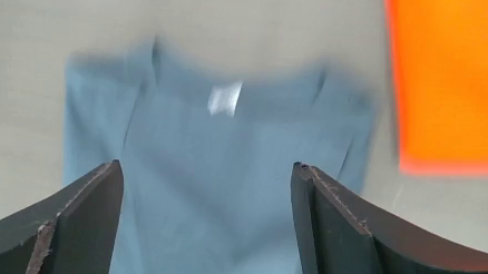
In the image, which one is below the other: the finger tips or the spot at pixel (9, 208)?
the spot at pixel (9, 208)

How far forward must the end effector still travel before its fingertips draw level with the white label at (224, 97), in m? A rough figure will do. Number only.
0.18

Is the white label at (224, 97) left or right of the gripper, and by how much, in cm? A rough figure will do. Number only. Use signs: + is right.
1

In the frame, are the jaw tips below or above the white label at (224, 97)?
below

